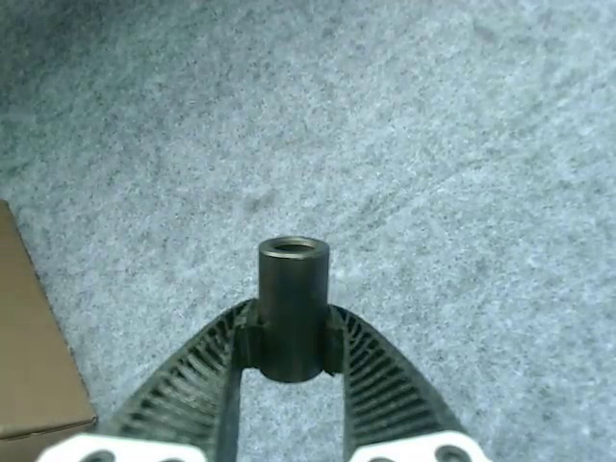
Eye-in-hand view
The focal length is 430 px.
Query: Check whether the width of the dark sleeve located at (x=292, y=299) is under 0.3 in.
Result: nope
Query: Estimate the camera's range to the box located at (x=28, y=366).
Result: Maybe 19 cm.
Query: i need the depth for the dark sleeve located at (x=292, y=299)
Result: It's about 11 cm away.
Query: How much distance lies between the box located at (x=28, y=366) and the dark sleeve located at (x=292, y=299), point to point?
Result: Best guess: 15 cm.
